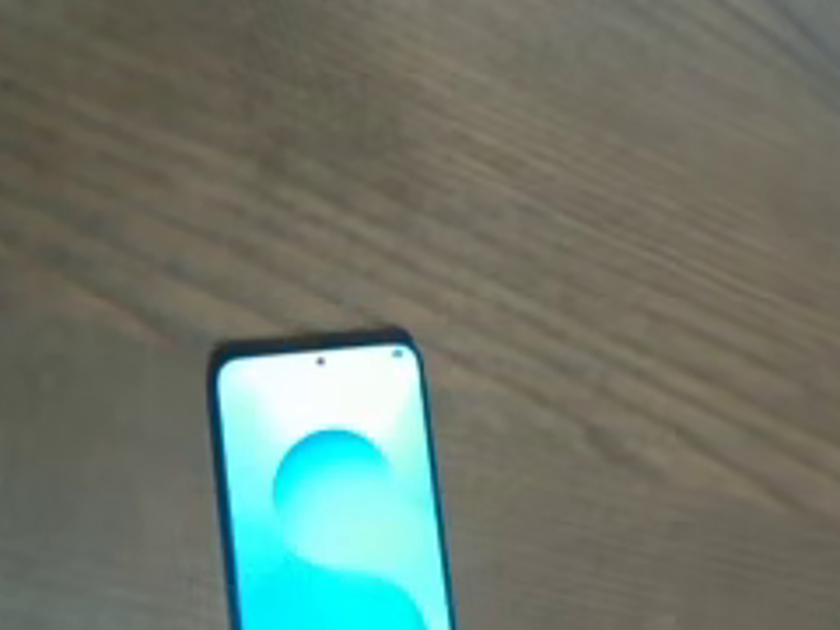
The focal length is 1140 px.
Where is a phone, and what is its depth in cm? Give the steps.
Position in the image: (330, 512)
Opposite edges: (232, 604), (444, 581)
Apparent size = √((444 − 232)² + (604 − 581)²) = 213 px
Actual size ≈ 7.2 cm
Depth = focal length × actual size / apparent size = 1140 × 7.2 / 213 = 38.5 cm
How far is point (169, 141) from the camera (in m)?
0.38
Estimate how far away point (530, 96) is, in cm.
45.4
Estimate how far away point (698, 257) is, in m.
0.48
